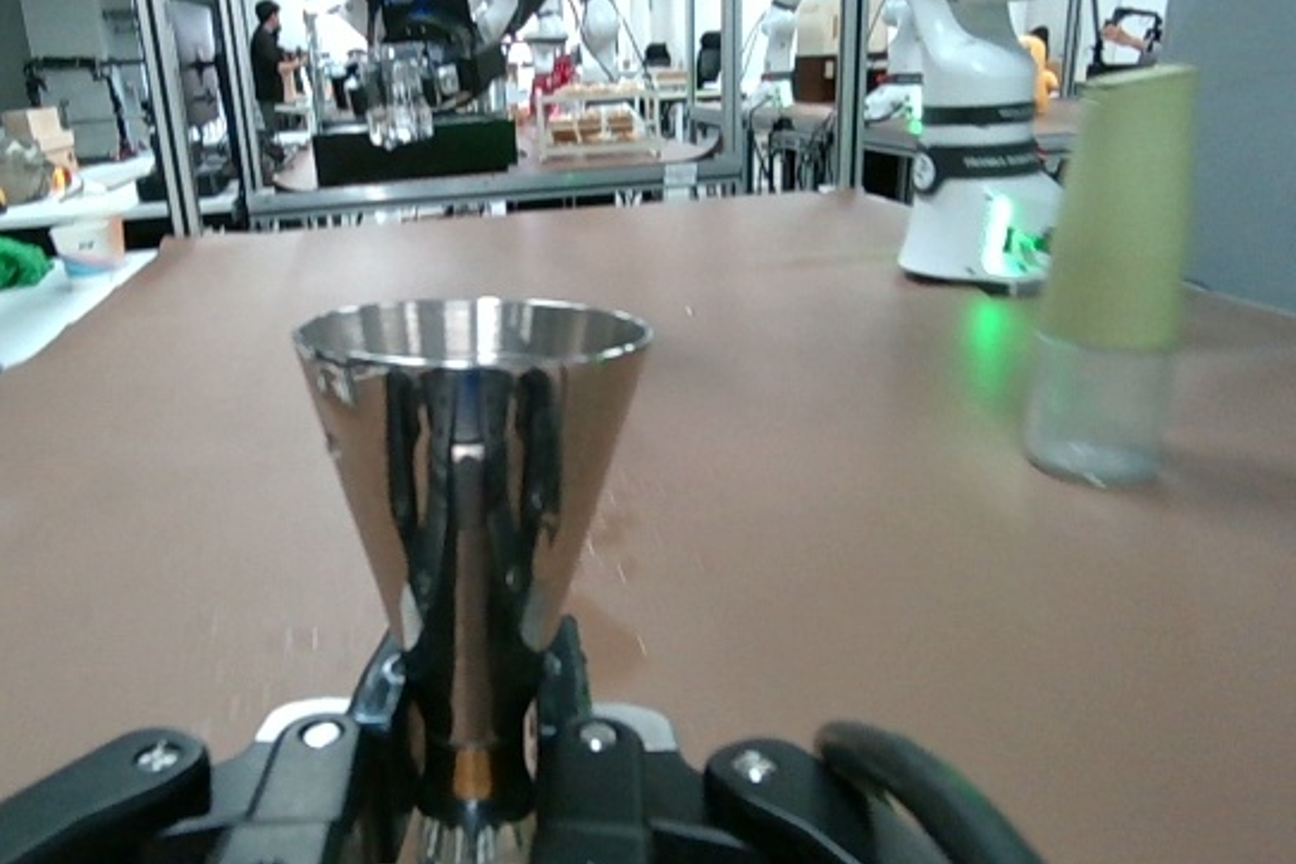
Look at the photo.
For someone opposite the camera, to bring the bottle near 1113,297 closer to the jigger near 471,411, should I say move it to your left or right?
a: right
b: left
-> a
Starting at the jigger near 471,411 in the picture, which horizontal direction leads away from the bottle near 1113,297, right or left?
a: right
b: left
-> b
If the jigger near 471,411 were perfectly sharp in this shot, would any blur on the bottle near 1113,297 come from it being behind the focus or in front of the focus?
a: in front of the focus
b: behind the focus
-> b
